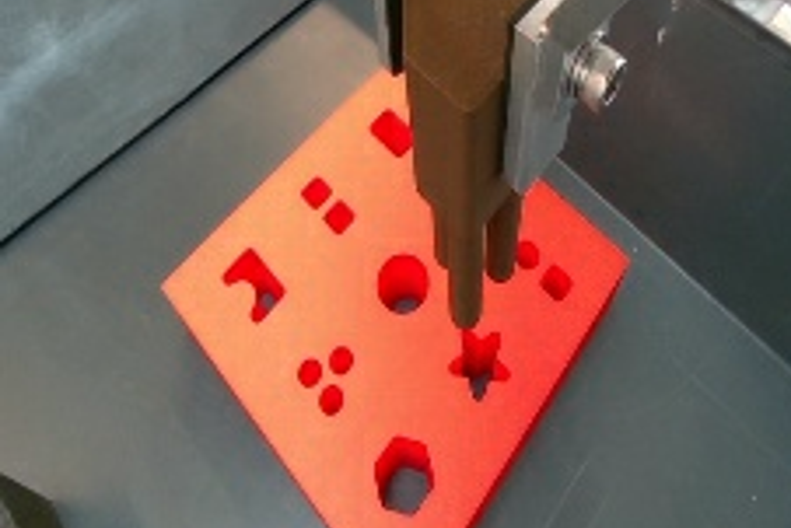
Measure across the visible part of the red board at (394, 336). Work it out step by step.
True size ≈ 22.9 cm
Endpoints: (245, 205), (521, 448)
Size in pixels = sqrt((521 - 245)^2 + (448 - 205)^2) = 368 px
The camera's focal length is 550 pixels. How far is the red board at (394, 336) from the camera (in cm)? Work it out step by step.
Depth = focal length * true size / size in pixels = 550 * 22.9 / 368 = 34.2 cm
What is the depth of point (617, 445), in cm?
37.4
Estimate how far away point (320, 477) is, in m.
0.315
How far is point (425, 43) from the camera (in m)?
0.128
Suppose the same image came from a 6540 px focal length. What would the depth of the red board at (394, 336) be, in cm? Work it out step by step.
Depth = focal length * true size / size in pixels = 6540 * 22.9 / 368 = 407.0 cm
